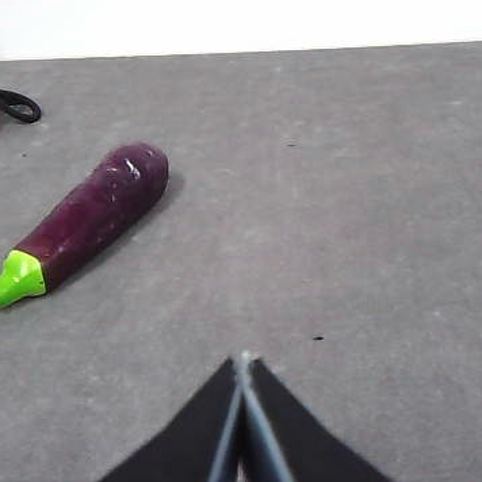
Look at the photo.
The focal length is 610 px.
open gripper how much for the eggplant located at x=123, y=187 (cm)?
3.7 centimetres
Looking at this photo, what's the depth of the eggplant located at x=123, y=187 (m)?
0.387 metres
